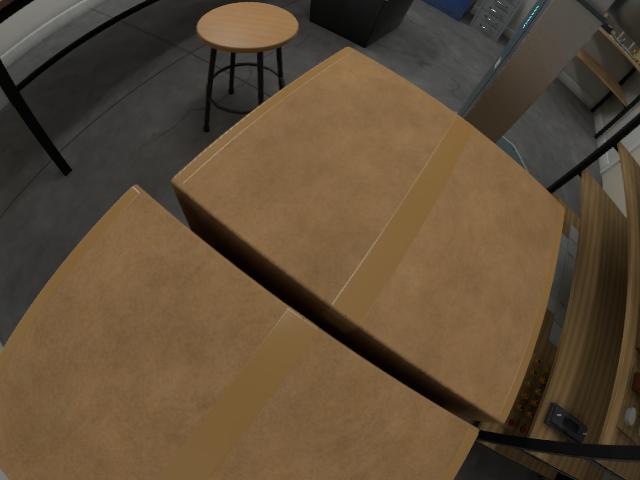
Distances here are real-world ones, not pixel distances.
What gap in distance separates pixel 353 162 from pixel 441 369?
32.3cm

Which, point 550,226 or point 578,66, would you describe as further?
point 578,66

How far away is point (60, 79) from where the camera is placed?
113.4cm

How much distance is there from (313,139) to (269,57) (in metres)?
1.212

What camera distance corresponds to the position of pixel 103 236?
0.353 meters

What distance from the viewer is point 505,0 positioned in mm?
1727

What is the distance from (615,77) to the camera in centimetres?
173.6

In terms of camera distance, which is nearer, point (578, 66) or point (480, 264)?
point (480, 264)

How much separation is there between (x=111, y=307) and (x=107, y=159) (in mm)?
992

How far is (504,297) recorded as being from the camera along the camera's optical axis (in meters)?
0.430

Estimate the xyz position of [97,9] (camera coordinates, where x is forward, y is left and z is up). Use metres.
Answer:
(1.418, 1.583, 1.640)

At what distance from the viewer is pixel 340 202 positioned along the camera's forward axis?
43.7 centimetres

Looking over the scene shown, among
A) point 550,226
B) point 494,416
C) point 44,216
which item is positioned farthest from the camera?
point 44,216

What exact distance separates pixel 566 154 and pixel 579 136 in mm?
479

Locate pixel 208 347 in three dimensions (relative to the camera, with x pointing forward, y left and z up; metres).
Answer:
(0.332, 0.128, -0.123)

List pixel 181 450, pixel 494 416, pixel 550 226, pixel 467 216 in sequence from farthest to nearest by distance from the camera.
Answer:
1. pixel 550 226
2. pixel 467 216
3. pixel 494 416
4. pixel 181 450

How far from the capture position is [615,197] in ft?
4.711

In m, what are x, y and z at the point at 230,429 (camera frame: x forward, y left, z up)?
(0.300, 0.100, -0.212)

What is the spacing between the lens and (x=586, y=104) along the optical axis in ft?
7.042

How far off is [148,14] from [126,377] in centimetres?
213.0

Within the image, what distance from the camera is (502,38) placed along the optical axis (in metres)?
2.186

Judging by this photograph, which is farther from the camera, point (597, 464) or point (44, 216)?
point (44, 216)

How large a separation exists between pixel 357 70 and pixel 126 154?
0.960m
